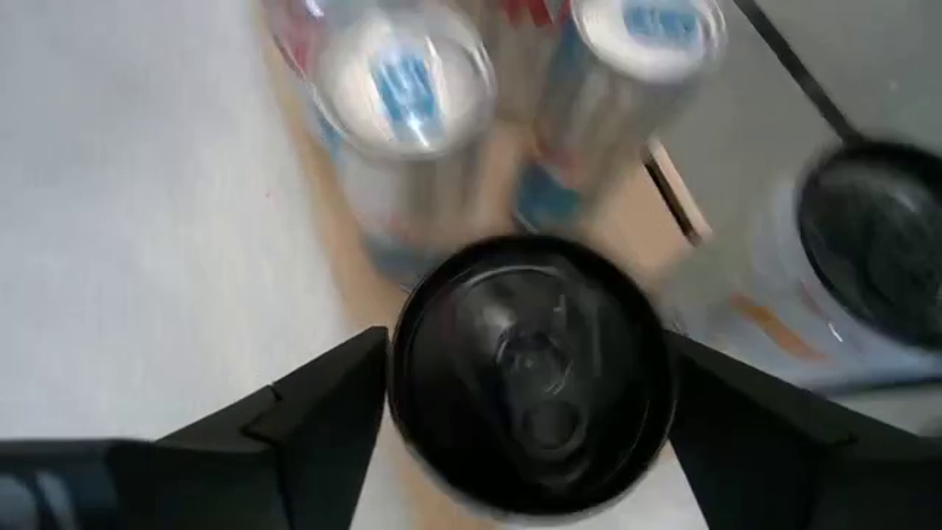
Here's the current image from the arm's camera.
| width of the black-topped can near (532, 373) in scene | 54 mm |
